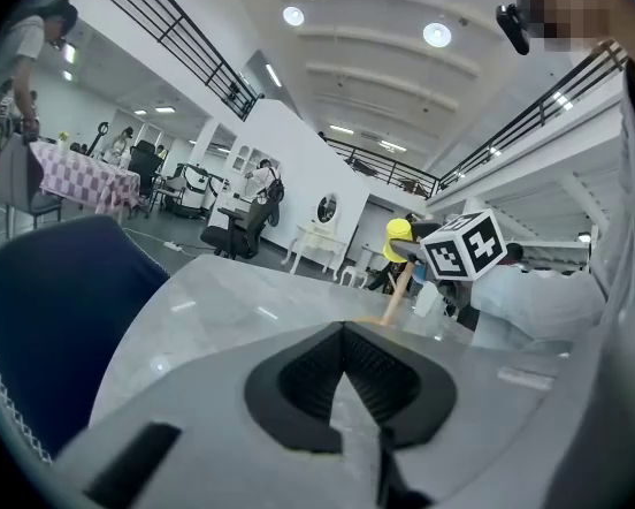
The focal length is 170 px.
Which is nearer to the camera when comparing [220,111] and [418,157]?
[220,111]

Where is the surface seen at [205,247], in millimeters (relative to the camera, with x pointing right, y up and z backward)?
(-1661, 83, -2384)

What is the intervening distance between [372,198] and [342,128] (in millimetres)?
4608

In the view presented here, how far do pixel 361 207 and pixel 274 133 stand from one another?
2940mm

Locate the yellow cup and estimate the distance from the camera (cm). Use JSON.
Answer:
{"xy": [398, 228], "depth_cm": 32.8}

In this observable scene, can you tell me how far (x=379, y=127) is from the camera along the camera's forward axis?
6.14 metres

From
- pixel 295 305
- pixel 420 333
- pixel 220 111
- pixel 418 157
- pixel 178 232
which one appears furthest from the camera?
pixel 418 157

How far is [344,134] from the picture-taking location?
7.25 metres

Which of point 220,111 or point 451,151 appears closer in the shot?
point 220,111

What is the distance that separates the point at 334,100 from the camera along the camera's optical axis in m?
5.63

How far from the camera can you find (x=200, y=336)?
0.728 ft

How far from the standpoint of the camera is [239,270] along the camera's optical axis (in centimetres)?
49.6

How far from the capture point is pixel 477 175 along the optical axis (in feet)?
6.36

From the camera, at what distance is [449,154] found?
4626 mm

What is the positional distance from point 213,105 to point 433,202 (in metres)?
6.13

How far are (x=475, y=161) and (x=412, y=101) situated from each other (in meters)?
3.40

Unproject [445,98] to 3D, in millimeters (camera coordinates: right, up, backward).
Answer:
(3861, 4791, -3209)

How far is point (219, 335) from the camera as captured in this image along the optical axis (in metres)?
0.24
